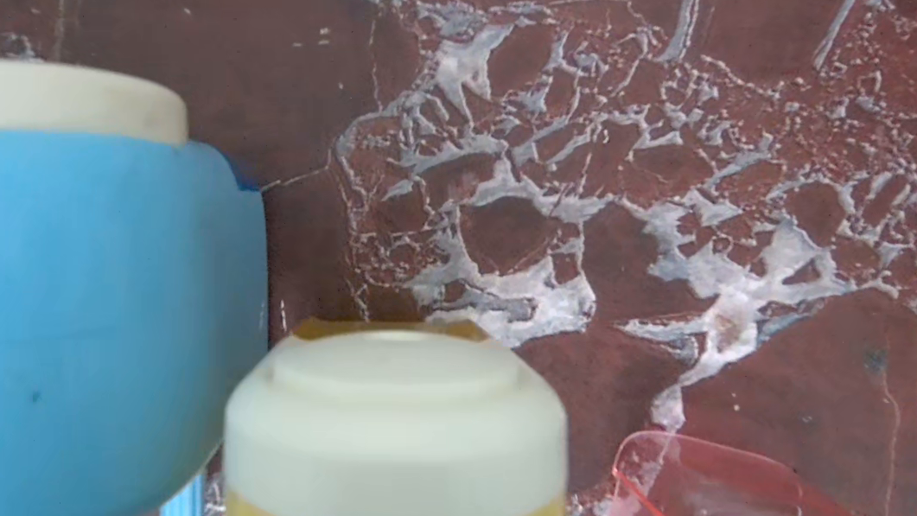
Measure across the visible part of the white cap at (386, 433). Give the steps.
Physical span ≈ 4.5 cm
Opposite edges: (226, 433), (566, 433)
Span in pixels = 566 - 226 = 340 px
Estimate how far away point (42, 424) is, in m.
0.080
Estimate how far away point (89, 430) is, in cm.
8.2
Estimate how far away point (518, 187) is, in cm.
16.2
